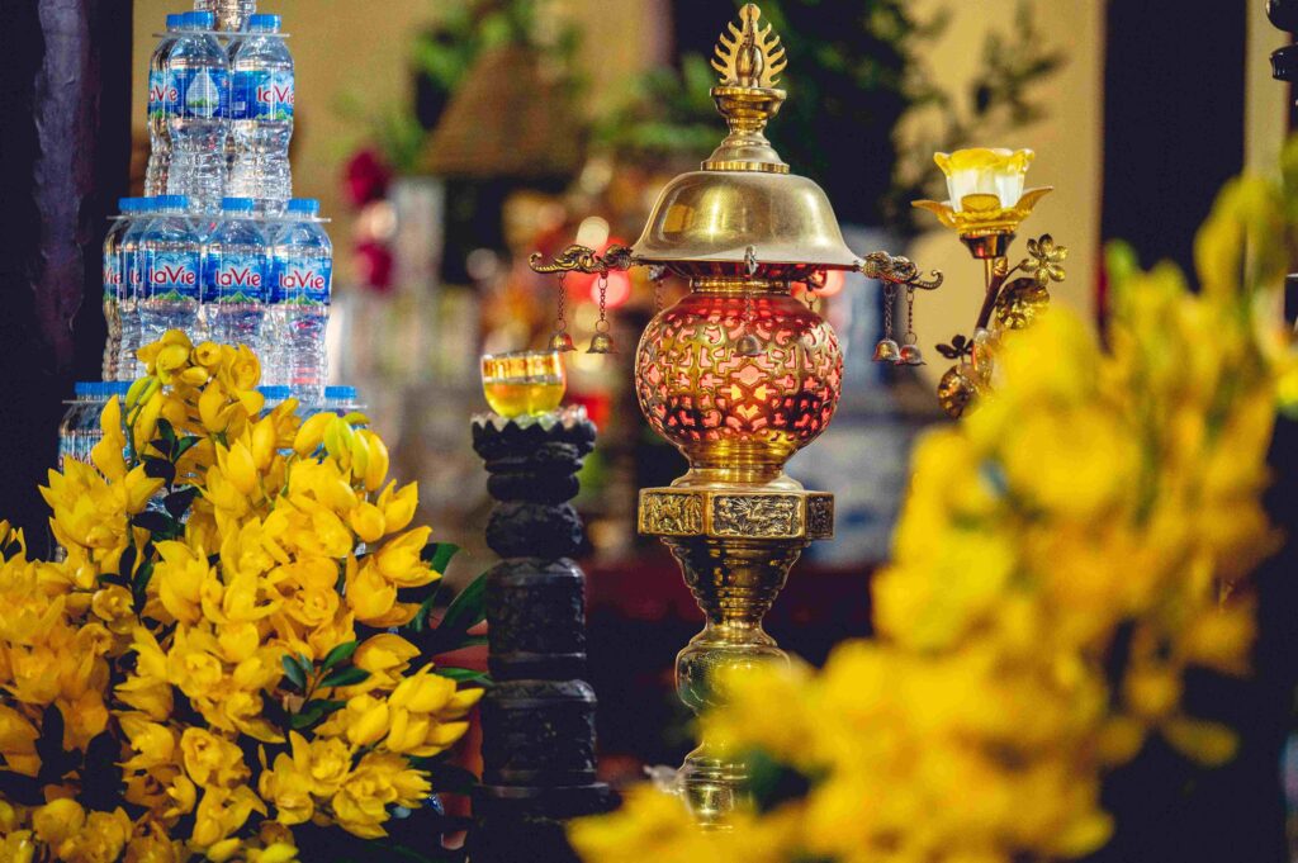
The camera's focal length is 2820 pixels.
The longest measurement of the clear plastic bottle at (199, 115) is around 0.2 metres.
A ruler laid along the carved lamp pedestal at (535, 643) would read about 0.4 metres.
